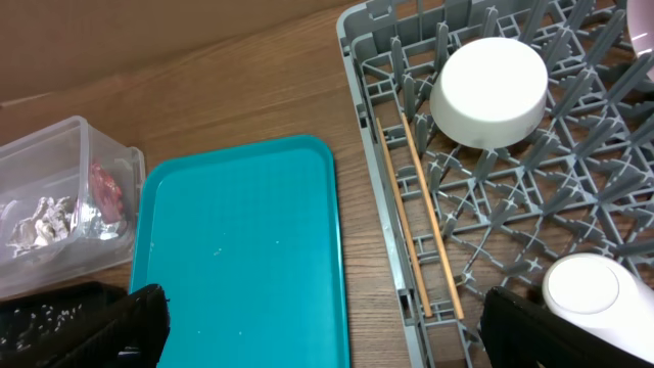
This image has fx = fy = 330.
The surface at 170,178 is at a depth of five hundred twenty millimetres.
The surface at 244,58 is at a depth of five hundred sixty-one millimetres.
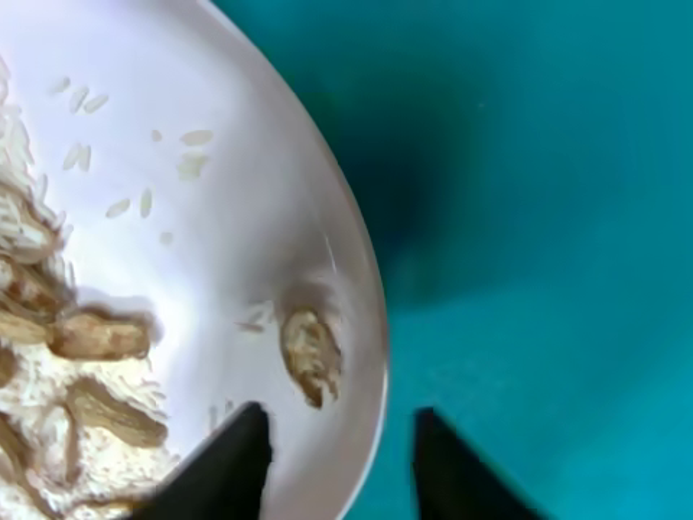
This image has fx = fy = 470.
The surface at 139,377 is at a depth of one hundred fourteen millimetres.
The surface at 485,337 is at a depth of one hundred twenty-one millimetres.
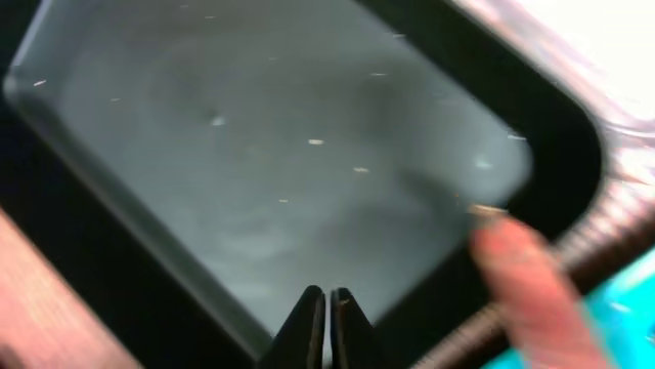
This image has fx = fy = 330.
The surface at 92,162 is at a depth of one hundred ninety-three millimetres.
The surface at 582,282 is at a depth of one hundred thirty-five millimetres.
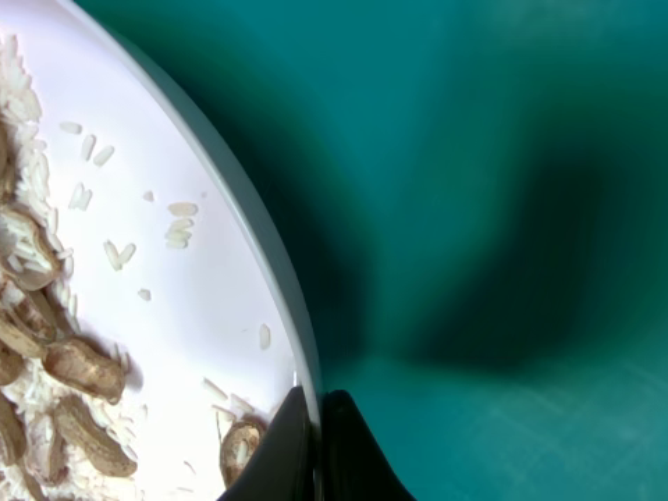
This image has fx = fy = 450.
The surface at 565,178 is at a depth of eighty-seven millimetres.
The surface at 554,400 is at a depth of ninety-nine millimetres.
